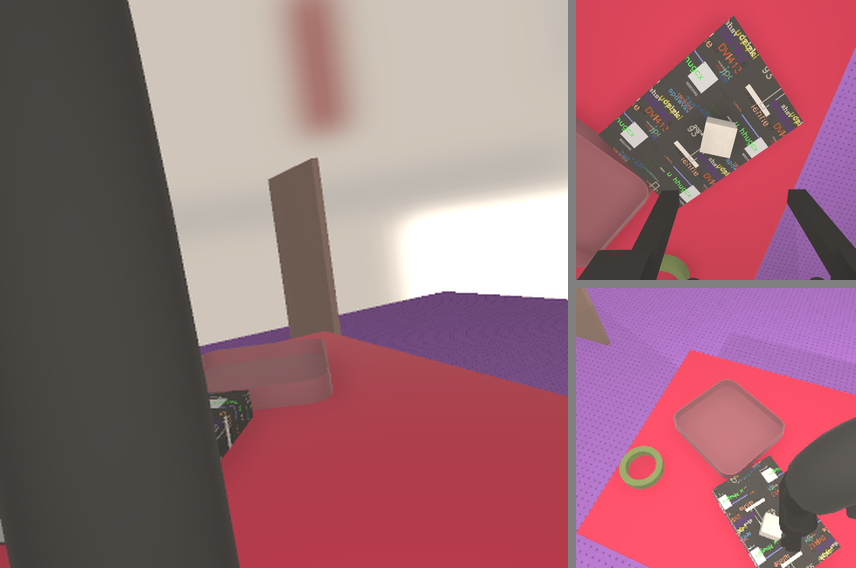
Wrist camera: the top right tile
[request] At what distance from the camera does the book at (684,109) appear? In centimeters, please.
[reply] Approximately 25.3 centimeters
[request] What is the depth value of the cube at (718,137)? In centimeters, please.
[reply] Approximately 22.4 centimeters
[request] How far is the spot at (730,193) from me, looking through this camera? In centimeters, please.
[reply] Approximately 33.2 centimeters
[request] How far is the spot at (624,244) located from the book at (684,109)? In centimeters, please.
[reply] Approximately 31.1 centimeters
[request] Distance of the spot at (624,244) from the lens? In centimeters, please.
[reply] Approximately 36.8 centimeters
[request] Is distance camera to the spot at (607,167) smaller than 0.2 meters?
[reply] No
